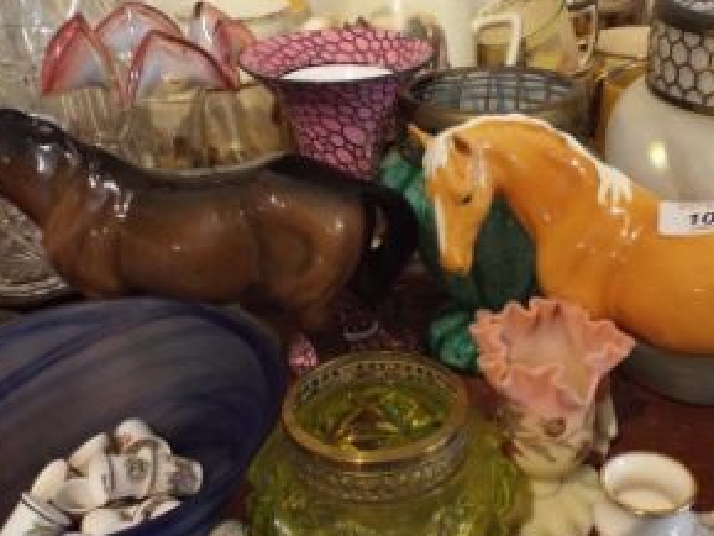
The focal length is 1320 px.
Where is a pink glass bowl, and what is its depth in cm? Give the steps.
Location: (334, 92)
Edge pixels: (240, 62), (394, 104)
Apparent span = sqrt((394 - 240)**2 + (104 - 62)**2) = 160 px
Real span ~ 6.6 cm
Depth = focal length * real span / apparent span = 1320 * 6.6 / 160 = 54.5 cm
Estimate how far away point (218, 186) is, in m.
0.497
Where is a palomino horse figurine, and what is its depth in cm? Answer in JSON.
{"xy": [700, 277], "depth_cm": 47.0}
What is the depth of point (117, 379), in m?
0.507
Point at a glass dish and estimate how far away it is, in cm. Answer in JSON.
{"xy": [381, 485], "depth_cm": 43.7}
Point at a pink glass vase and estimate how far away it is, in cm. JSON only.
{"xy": [552, 403], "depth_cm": 46.4}
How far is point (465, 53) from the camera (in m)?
0.649
